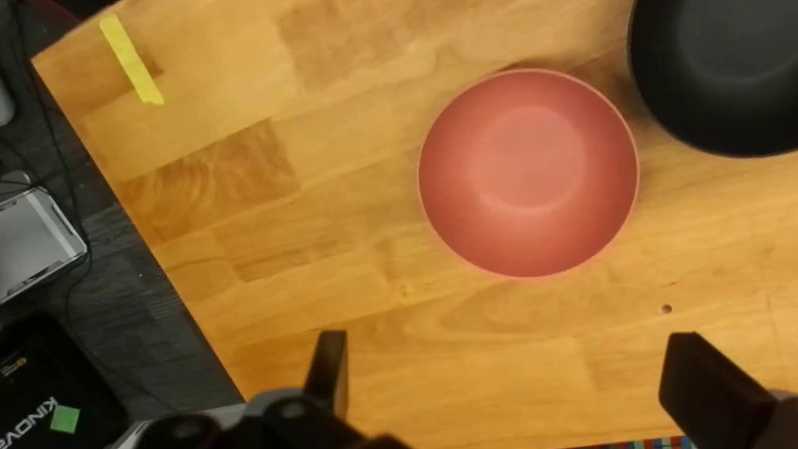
<question>Looking at the picture, what's the actual width of the brown bowl near (527, 171) in centimeters? Tell me briefly.</question>
<answer>Probably around 17.2 cm.</answer>
<question>How far off is the black bowl near (754, 72) from whoever took this picture in centimeters? Answer in a sentence.</question>
<answer>The camera is 43.4 cm from the black bowl near (754, 72).</answer>
